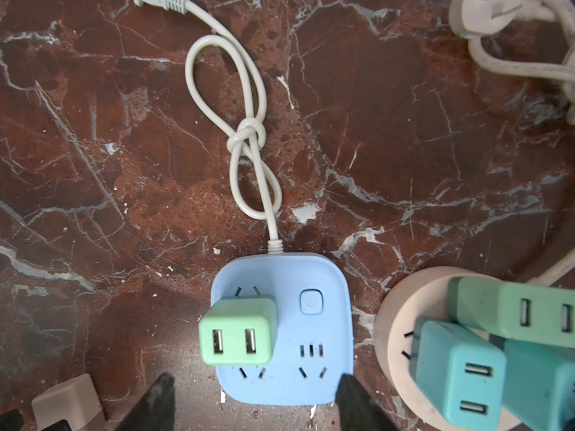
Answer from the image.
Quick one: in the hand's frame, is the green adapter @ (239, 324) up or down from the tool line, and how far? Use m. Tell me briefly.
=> Go 0.020 meters down.
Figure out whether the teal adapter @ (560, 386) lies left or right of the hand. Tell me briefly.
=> The answer is right.
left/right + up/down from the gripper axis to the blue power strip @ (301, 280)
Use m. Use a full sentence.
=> It's 0.036 meters right and 0.026 meters down in the gripper's frame.
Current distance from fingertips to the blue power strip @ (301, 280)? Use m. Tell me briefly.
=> Something like 0.103 meters.
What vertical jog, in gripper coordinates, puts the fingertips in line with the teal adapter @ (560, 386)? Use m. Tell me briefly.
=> Go 0.034 meters down.
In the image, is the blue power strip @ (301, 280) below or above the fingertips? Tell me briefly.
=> In the image, the blue power strip @ (301, 280) is above the fingertips.
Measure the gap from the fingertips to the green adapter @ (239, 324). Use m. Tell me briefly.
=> My estimate: 0.053 meters.
